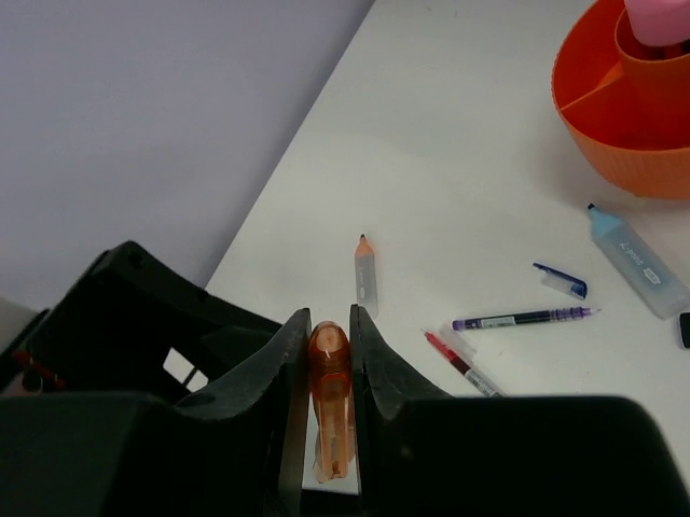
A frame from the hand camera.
Input: closer one? point [330, 61] / point [370, 253]
Tell me briefly.
Output: Pretty sure it's point [370, 253].
Input: nearer the camera? point [588, 291] or point [613, 91]
Tell me briefly.
Output: Point [613, 91] is nearer.
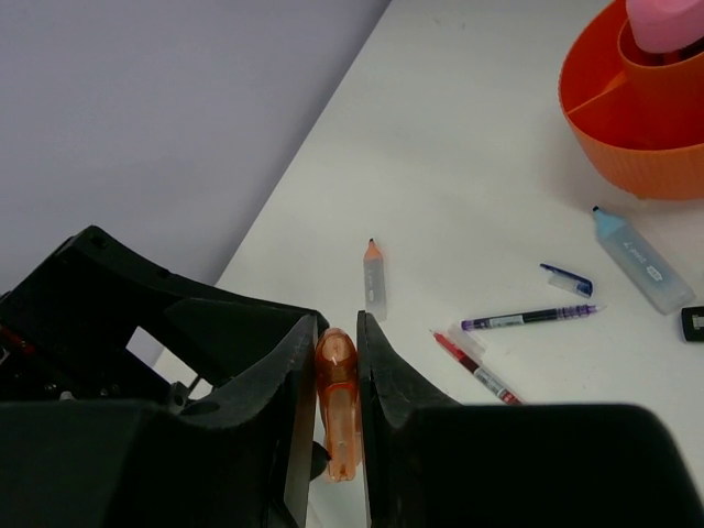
Input: closer one? point [363, 143] / point [501, 195]
Tell me briefly.
Output: Pretty sure it's point [501, 195].
Input: nearer the camera? point [46, 162] or point [442, 348]
Tell me briefly.
Output: Point [442, 348] is nearer.
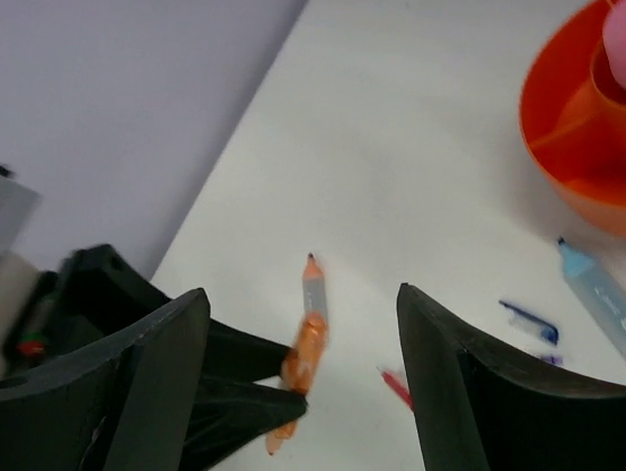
Input: closer one? point [606, 5] / point [75, 72]
Tell me briefly.
Output: Pretty sure it's point [606, 5].
Input: nearer the camera? point [590, 368] or point [516, 258]
Tell me briefly.
Output: Point [590, 368] is nearer.
